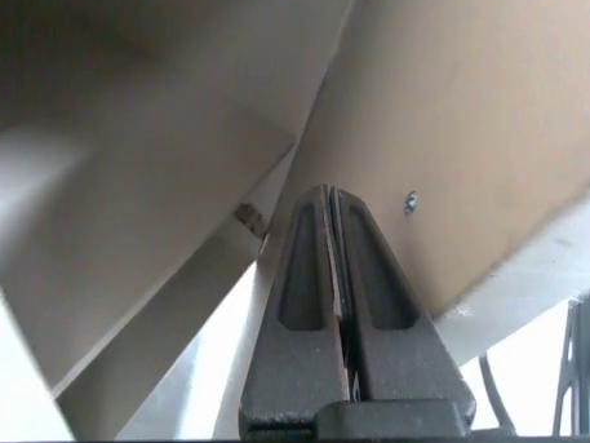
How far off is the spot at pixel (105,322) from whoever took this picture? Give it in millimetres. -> 282
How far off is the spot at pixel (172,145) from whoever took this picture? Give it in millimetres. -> 402
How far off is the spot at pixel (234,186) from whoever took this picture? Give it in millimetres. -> 388
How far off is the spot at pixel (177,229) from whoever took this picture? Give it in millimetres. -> 343
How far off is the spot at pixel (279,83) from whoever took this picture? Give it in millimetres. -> 429
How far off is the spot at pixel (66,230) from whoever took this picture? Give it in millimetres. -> 318
